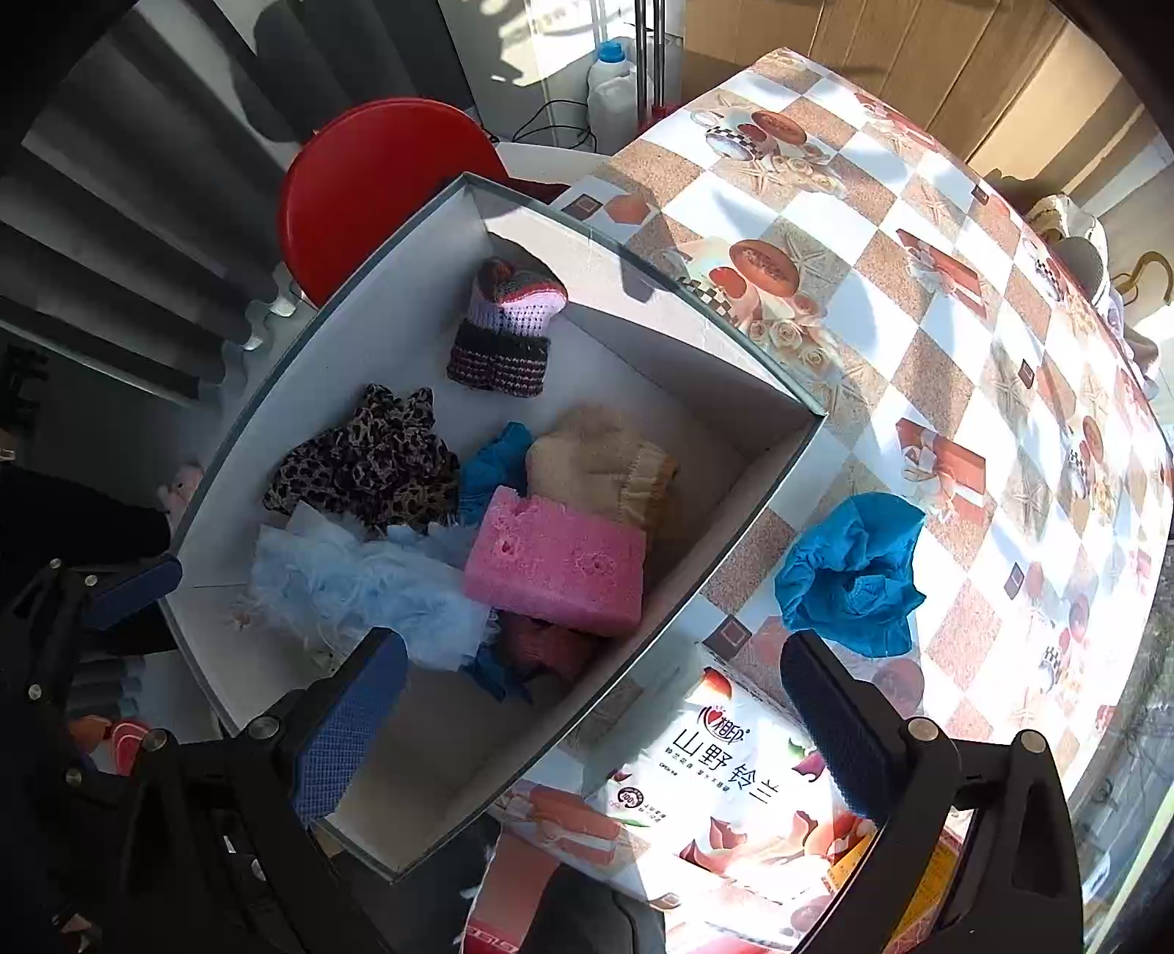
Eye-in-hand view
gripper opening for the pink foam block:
0.047 m
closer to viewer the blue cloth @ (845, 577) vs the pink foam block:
the pink foam block
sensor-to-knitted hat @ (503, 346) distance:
0.218 m
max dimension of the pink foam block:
0.069 m
